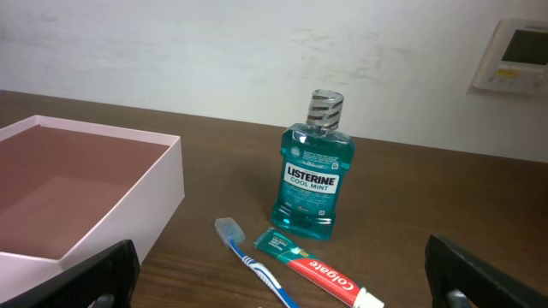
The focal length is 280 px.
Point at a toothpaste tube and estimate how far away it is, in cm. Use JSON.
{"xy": [321, 273], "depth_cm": 27.4}
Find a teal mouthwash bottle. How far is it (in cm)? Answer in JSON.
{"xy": [312, 174], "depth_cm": 29.3}
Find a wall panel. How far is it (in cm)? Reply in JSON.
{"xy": [518, 56], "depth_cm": 51.4}
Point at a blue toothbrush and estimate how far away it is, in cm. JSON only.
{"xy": [253, 262], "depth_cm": 28.7}
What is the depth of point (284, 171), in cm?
31.2
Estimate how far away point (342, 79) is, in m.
0.57
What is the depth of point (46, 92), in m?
0.66
